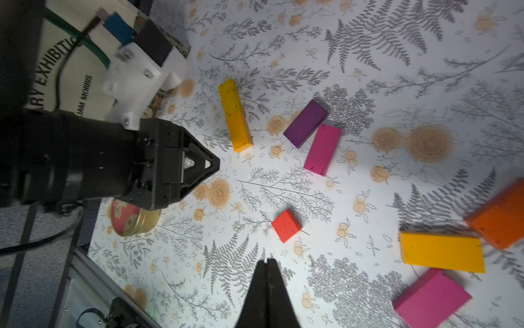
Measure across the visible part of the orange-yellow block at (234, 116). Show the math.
Real span ~ 12.3 cm
Edge pixels: (224, 81), (244, 149)
Apparent span = sqrt((244 - 224)**2 + (149 - 81)**2) = 71 px
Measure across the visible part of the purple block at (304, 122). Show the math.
Real span ~ 2.9 cm
Edge pixels: (297, 116), (313, 130)
Apparent span = sqrt((313 - 297)**2 + (130 - 116)**2) = 21 px
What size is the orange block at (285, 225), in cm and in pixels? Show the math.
Real span ~ 3.1 cm
Edge pixels: (276, 232), (295, 219)
Apparent span = sqrt((295 - 276)**2 + (232 - 219)**2) = 23 px
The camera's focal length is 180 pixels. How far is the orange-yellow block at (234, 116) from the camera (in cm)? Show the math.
Distance from the camera = focal length * real span / apparent span = 180 * 12.3 / 71 = 31.2 cm
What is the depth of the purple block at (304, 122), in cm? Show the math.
Distance from the camera = focal length * real span / apparent span = 180 * 2.9 / 21 = 24.9 cm
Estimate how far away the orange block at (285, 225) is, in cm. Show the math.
Distance from the camera = focal length * real span / apparent span = 180 * 3.1 / 23 = 24.3 cm
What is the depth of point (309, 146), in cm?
26.1
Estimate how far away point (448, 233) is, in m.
0.189
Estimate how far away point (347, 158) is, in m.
0.238
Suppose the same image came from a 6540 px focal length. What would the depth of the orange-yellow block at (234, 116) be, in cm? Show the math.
Distance from the camera = focal length * real span / apparent span = 6540 * 12.3 / 71 = 1133.0 cm
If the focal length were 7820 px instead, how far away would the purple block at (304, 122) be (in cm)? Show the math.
Distance from the camera = focal length * real span / apparent span = 7820 * 2.9 / 21 = 1079.9 cm
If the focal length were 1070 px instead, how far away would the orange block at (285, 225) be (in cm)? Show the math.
Distance from the camera = focal length * real span / apparent span = 1070 * 3.1 / 23 = 144.2 cm
